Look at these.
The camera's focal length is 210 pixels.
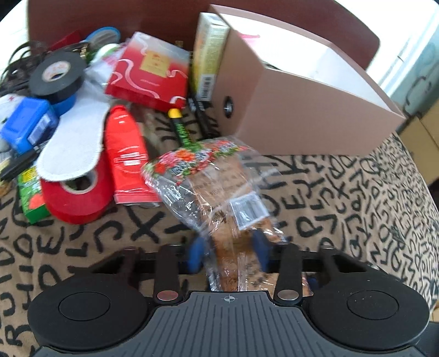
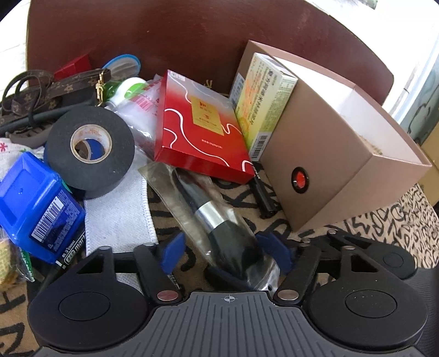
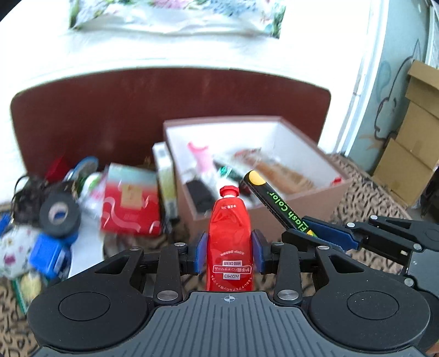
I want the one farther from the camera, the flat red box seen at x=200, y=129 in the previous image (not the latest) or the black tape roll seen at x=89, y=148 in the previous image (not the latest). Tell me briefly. Farther: the flat red box
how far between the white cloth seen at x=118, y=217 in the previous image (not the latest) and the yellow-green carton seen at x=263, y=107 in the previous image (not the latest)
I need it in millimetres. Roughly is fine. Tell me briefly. Around 173 millimetres.
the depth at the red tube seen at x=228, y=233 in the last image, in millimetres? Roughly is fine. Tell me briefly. The depth is 143 millimetres.
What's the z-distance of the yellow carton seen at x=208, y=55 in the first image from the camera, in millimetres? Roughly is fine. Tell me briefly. I'd estimate 214 millimetres.
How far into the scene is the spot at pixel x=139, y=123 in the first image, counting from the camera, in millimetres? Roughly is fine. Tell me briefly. 195 millimetres, roughly.
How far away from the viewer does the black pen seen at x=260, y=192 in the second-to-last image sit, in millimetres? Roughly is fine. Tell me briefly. About 210 millimetres.
